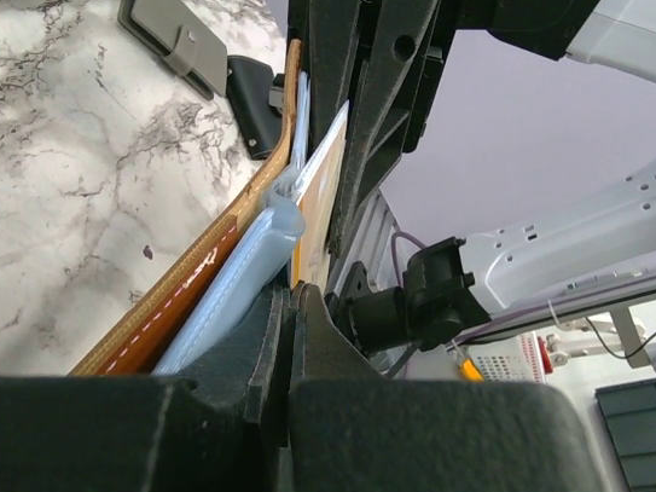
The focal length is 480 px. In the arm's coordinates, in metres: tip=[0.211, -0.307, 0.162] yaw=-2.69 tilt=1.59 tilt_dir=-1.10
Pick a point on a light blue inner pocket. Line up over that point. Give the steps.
Light blue inner pocket: pixel (242, 273)
Where the gripper would land: (23, 400)
Gap right in the picture ≈ -0.042 m, ignoring height (the point only appears right of the landing spot because of the viewpoint)
Gap up in the picture ≈ -0.025 m, ignoring height (the point only appears above the landing spot because of the viewpoint)
Picture right, in the arm's axes = (cos(yaw), sin(yaw)) = (cos(-2.69), sin(-2.69)) = (-0.900, -0.436)
Picture up, in the arm's axes = (-sin(yaw), cos(yaw)) = (0.436, -0.900)
Move = gap right × picture right + gap up × picture up = -0.042 × (-0.900, -0.436) + (-0.025) × (0.436, -0.900) = (0.027, 0.041) m
Target = tip + move = (0.211, -0.307) + (0.027, 0.041) = (0.238, -0.266) m
Length of the move = √(0.027² + 0.041²) = 0.049 m
Lined up already (within 0.02 m)? 0.049 ≥ 0.02, so no
